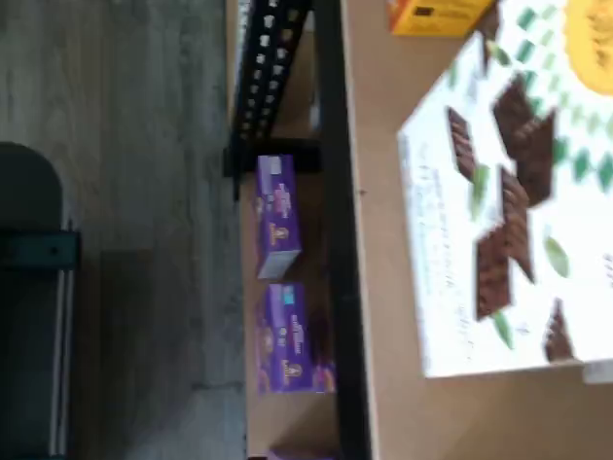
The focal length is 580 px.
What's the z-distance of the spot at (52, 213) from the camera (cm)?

approx. 68.7 cm

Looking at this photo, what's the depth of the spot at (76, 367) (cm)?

approx. 95.3 cm

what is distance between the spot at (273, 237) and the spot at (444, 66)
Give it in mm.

approx. 457 mm

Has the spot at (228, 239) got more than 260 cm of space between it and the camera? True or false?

false

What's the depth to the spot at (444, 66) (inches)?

approx. 14.4 in

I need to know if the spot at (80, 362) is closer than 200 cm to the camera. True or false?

true

